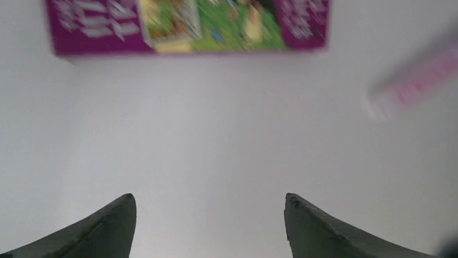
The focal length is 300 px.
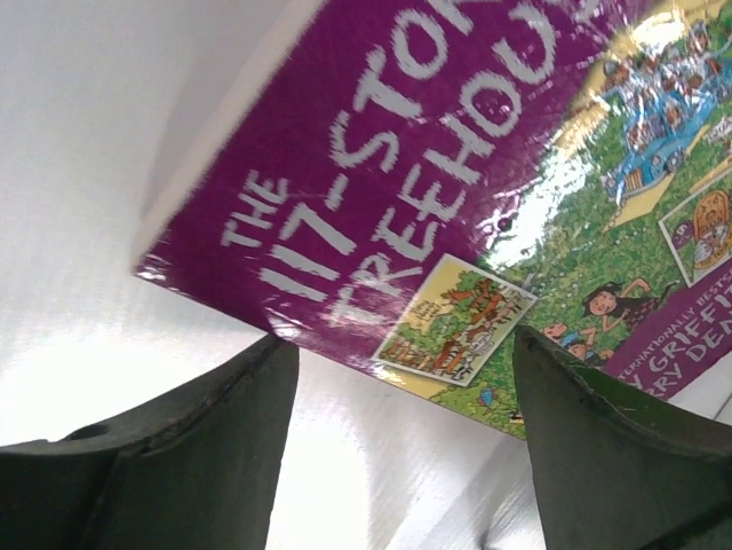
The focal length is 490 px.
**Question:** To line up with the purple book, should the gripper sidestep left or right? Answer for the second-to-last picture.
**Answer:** left

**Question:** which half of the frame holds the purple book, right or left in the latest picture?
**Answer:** right

